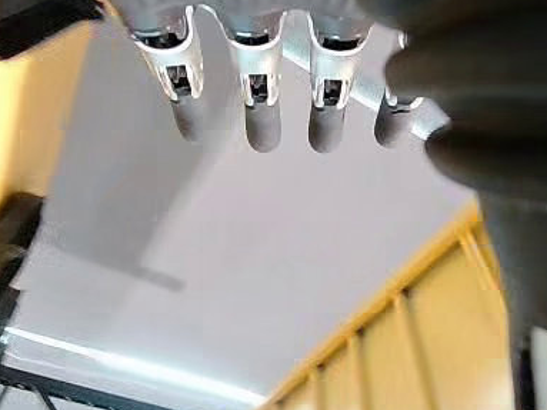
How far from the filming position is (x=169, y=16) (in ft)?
0.409

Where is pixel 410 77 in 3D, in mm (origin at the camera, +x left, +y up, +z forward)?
(-24, 22, 74)

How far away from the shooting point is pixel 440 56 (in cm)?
6.5

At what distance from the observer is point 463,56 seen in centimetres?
6.1

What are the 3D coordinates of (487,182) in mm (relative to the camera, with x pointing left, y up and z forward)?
(-33, 3, 64)

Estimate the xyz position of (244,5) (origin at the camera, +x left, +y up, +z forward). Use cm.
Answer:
(0.6, 4.7, 10.3)

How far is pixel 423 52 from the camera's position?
0.069 meters

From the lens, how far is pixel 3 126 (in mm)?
433

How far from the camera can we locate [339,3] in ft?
0.322

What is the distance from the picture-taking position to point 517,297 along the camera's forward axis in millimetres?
73

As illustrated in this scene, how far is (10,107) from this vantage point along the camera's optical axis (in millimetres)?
427

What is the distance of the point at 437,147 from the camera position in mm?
75
